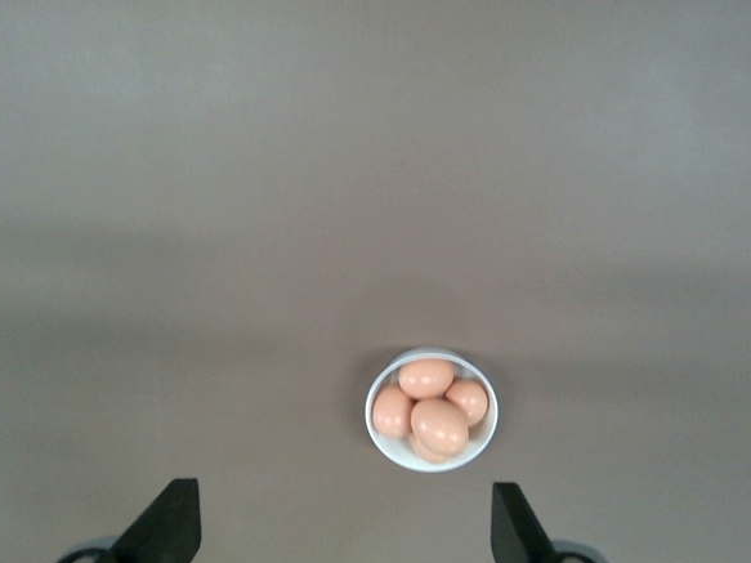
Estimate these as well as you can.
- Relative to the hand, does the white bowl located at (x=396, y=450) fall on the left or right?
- Right.
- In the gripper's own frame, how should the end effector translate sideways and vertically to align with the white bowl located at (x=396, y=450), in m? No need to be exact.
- The gripper should go 0.03 meters right and 0.10 meters down.
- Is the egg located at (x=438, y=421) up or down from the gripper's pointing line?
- In the gripper's frame, the vertical direction toward the egg located at (x=438, y=421) is down.
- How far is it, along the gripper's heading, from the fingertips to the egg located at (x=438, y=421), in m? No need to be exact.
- Around 0.25 meters to go.
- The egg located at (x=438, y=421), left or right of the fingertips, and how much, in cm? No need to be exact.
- Probably 6 centimeters right.
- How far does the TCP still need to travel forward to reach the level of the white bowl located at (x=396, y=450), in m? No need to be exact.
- Still 0.29 meters.
